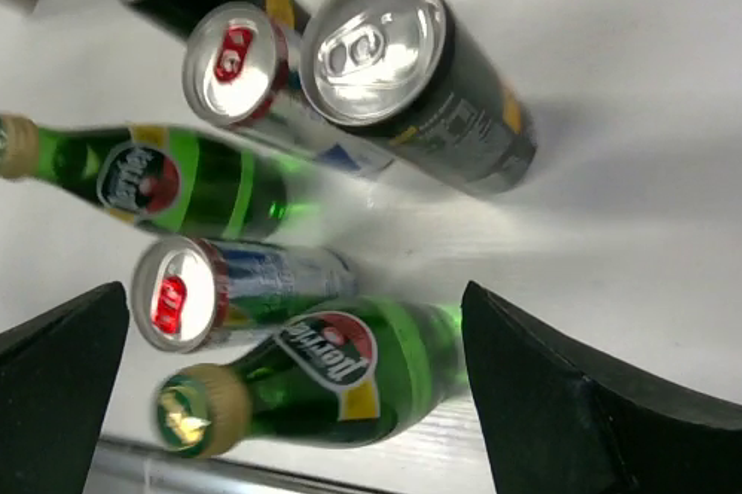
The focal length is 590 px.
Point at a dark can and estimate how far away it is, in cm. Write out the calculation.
Location: (394, 72)
Opposite edges: (390, 151), (457, 23)
Size in pixels = √((457 − 390)² + (151 − 23)²) = 144 px
True size ≈ 4.9 cm
Depth = focal length × true size ÷ size in pixels = 590 × 4.9 ÷ 144 = 20.1 cm
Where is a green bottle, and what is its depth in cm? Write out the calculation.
Location: (354, 369)
Opposite edges: (304, 315), (313, 444)
Size in pixels = √((313 − 304)² + (444 − 315)²) = 129 px
True size ≈ 5.1 cm
Depth = focal length × true size ÷ size in pixels = 590 × 5.1 ÷ 129 = 23.3 cm
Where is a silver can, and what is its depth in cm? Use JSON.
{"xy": [238, 69], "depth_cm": 24.3}
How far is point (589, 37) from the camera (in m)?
0.298
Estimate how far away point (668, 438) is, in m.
0.062
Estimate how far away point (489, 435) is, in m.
0.124
